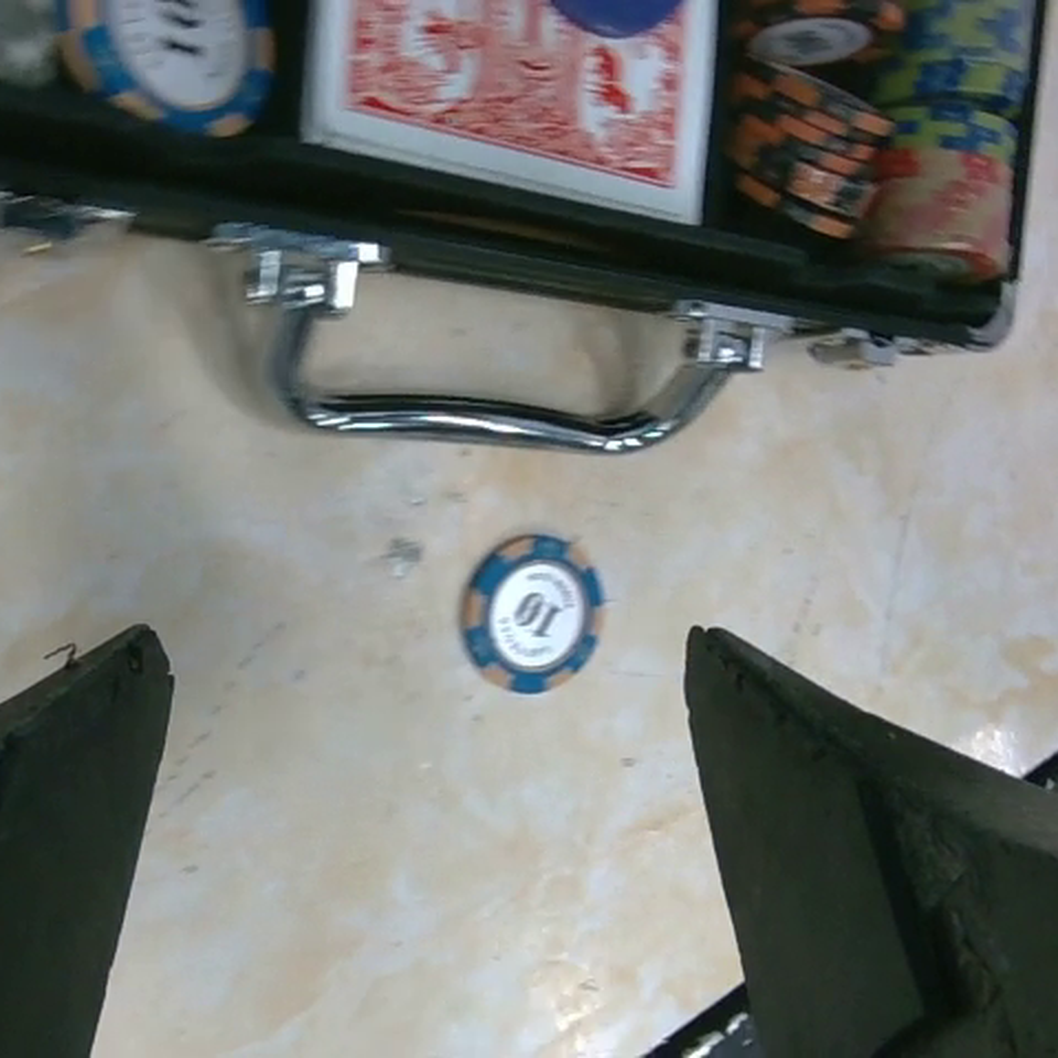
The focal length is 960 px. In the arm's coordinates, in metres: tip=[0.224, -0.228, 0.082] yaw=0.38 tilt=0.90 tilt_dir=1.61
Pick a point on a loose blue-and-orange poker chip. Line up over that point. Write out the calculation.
Loose blue-and-orange poker chip: at (536, 616)
Spot straight below the gripper: (300, 604)
Offset right in the picture ≈ 0.061 m
Offset up in the picture ≈ -0.006 m
Picture right, in the arm's axes = (cos(yaw), sin(yaw)) = (cos(0.38), sin(0.38)) = (0.929, 0.371)
Picture up, in the arm's axes = (-sin(yaw), cos(yaw)) = (-0.371, 0.929)
Move = offset right × picture right + offset up × picture up = 0.061 × (0.929, 0.371) + (-0.006) × (-0.371, 0.929) = (0.059, 0.017) m
Target = tip + move = (0.224, -0.228) + (0.059, 0.017) = (0.283, -0.211) m
Distance to move = √(0.059² + 0.017²) = 0.061 m
Lined up to begin with (within 0.02 m)? 0.061 ≥ 0.02, so no
